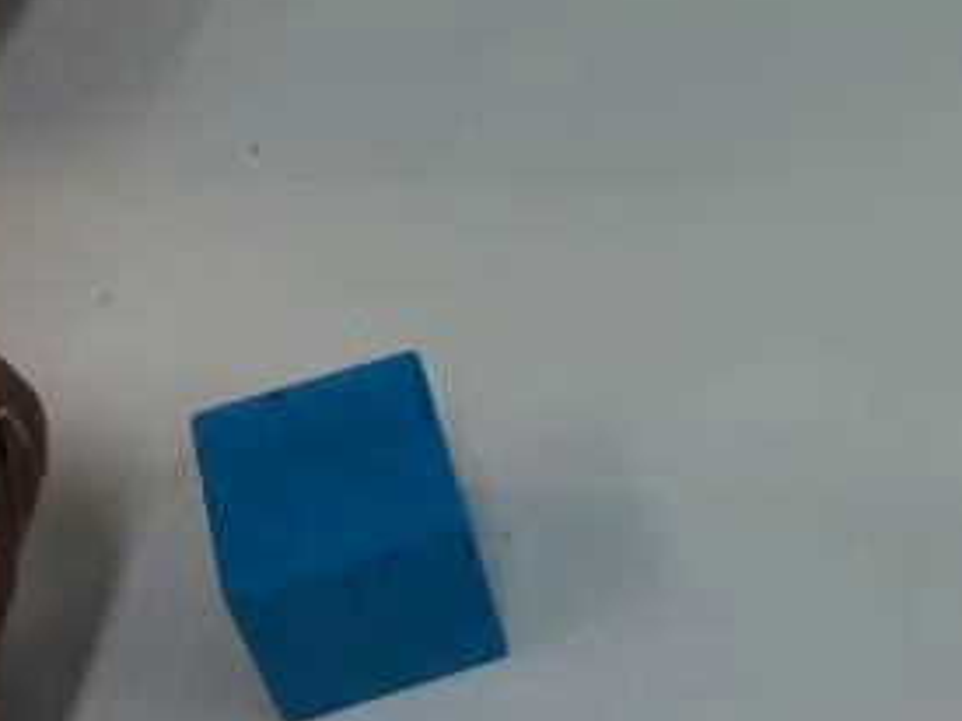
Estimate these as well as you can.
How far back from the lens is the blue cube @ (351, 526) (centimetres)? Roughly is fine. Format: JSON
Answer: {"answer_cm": 42}
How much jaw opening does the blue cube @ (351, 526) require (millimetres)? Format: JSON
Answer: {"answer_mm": 49}
